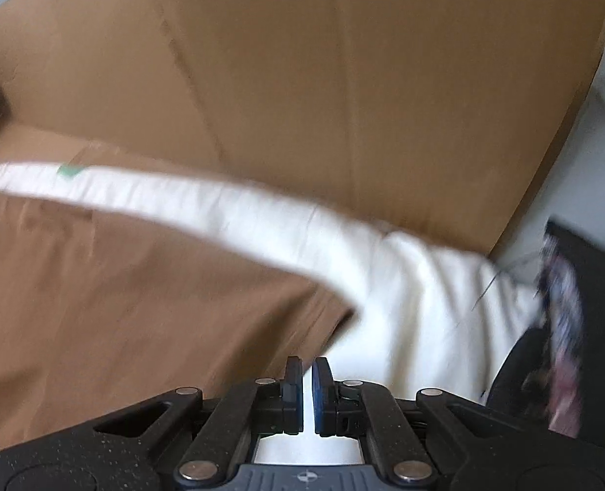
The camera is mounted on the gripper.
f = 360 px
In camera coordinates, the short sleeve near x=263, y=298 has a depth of 0.213 m.
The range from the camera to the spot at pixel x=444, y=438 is 0.065 m.
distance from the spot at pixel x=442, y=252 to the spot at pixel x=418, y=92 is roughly 0.107 m
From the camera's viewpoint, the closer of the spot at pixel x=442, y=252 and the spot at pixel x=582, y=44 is the spot at pixel x=582, y=44.
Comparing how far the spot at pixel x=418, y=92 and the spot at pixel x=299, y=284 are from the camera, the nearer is the spot at pixel x=418, y=92.
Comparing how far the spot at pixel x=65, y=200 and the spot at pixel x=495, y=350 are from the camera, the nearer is the spot at pixel x=495, y=350.
